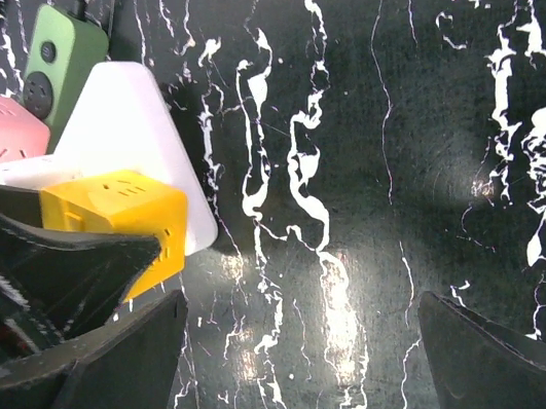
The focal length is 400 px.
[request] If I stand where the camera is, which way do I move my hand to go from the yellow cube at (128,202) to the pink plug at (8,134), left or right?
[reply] left
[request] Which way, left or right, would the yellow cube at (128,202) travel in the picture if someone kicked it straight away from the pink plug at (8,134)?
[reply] right
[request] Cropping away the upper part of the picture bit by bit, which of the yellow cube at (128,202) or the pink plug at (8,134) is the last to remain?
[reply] the yellow cube
